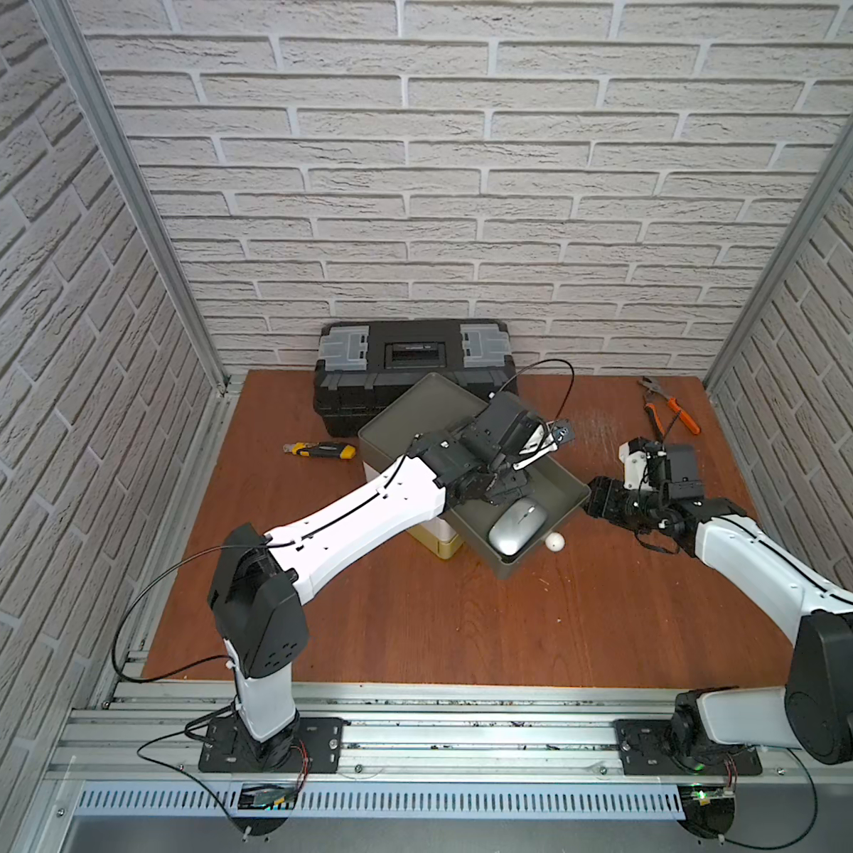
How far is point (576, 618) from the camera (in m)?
0.880
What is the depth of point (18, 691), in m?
0.679
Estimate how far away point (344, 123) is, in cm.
83.0
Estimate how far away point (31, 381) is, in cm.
68.9
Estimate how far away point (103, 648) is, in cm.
85.4
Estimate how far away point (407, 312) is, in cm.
112.6
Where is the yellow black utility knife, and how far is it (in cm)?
(303, 448), 108.5 cm
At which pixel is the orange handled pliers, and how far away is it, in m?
(650, 392), 1.207 m
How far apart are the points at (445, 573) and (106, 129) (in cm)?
91.6
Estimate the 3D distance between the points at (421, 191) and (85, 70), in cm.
52.3
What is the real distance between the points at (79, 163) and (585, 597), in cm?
107.1
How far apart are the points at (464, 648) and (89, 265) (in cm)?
85.3
